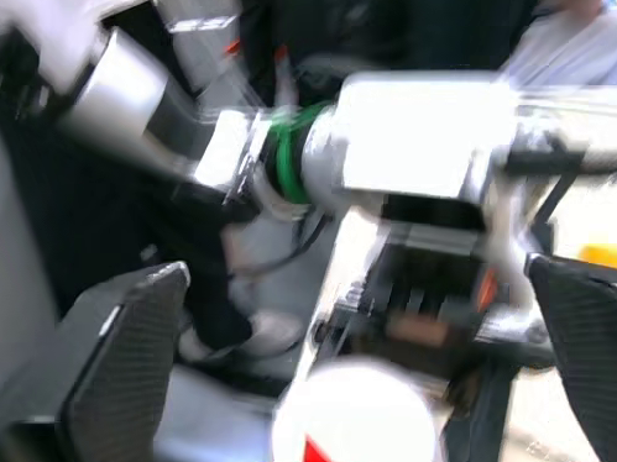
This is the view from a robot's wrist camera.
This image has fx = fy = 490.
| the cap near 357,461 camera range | 0.10m |
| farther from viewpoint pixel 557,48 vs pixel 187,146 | Pixel 557,48 |
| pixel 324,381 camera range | 0.12m |
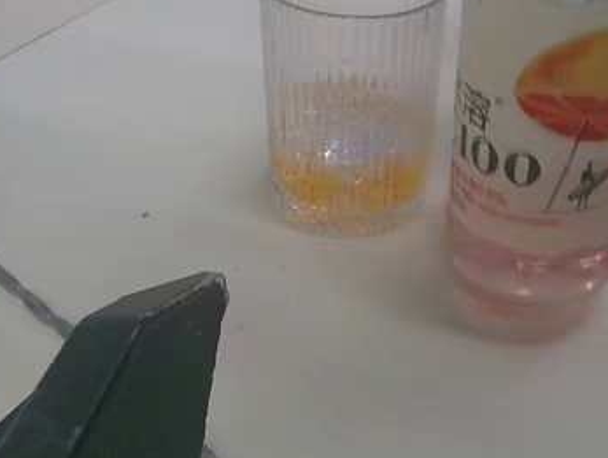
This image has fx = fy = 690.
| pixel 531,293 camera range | 0.22m |
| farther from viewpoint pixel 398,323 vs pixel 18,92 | Pixel 18,92 |
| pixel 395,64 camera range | 0.23m |
